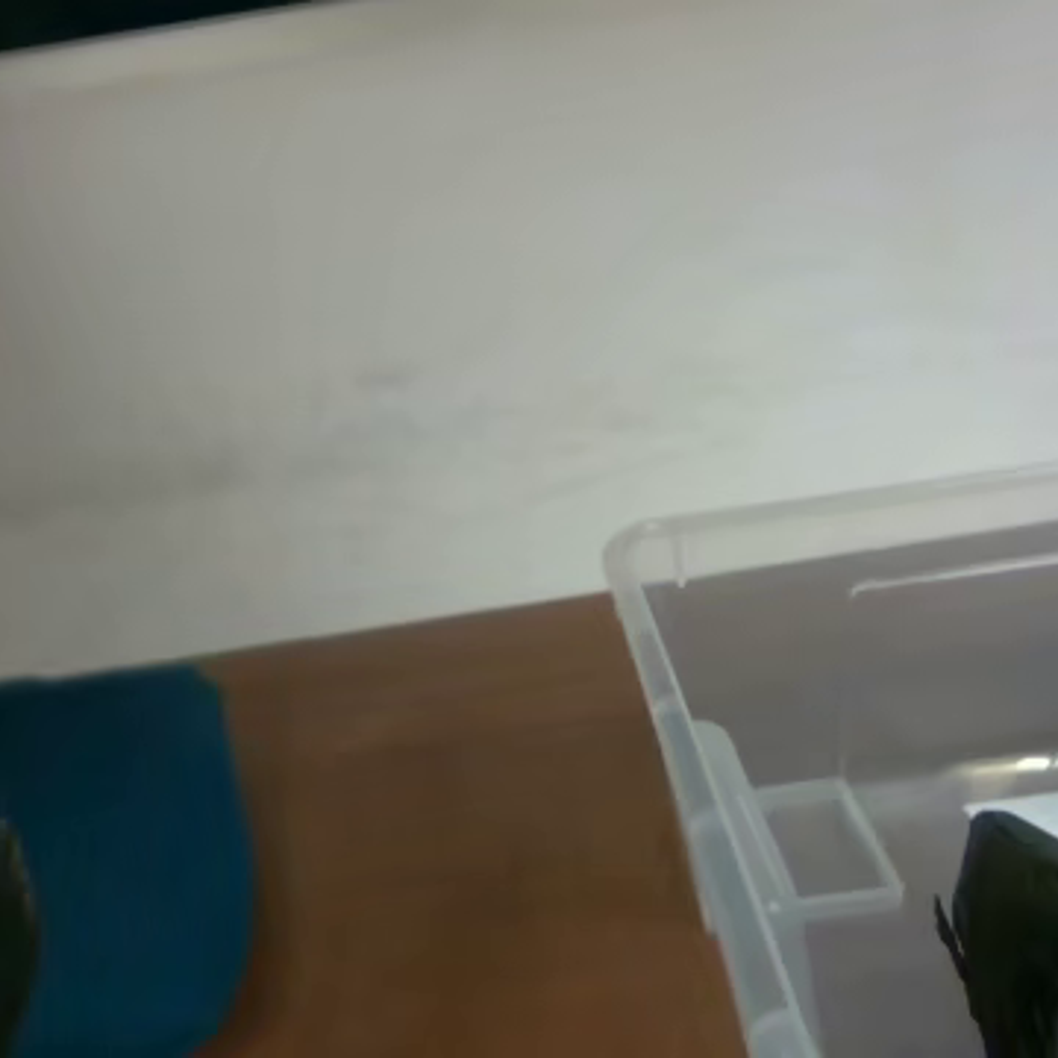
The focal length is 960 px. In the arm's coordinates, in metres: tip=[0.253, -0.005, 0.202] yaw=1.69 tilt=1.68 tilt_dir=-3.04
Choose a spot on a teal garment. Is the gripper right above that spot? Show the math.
Teal garment: pixel (92, 759)
Where the gripper would land: below the image
Gap right in the image ≈ -0.214 m
Gap up in the image ≈ 0.301 m
Image right, in the arm's axes = (cos(yaw), sin(yaw)) = (cos(1.69), sin(1.69)) = (-0.119, 0.993)
Image up, in the arm's axes = (-sin(yaw), cos(yaw)) = (-0.993, -0.119)
Move = gap right × image right + gap up × image up = -0.214 × (-0.119, 0.993) + 0.301 × (-0.993, -0.119) = (-0.273, -0.248) m
Goal = tip + move = (0.253, -0.005) + (-0.273, -0.248) = (-0.020, -0.253) m
Distance to move = √((-0.273)² + (-0.248)²) = 0.369 m
Lined up (within 0.02 m)? 0.369 ≥ 0.02, so no
